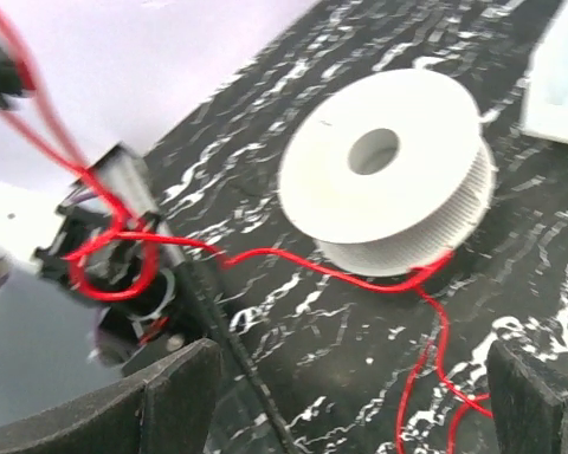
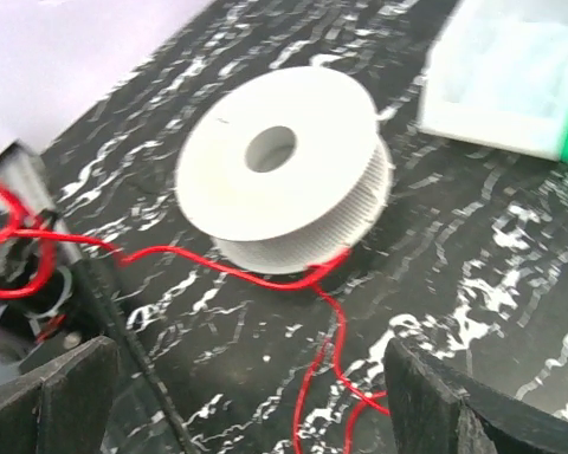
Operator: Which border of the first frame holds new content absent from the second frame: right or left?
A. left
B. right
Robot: A.
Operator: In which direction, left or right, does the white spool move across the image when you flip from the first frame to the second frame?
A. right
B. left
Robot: B.
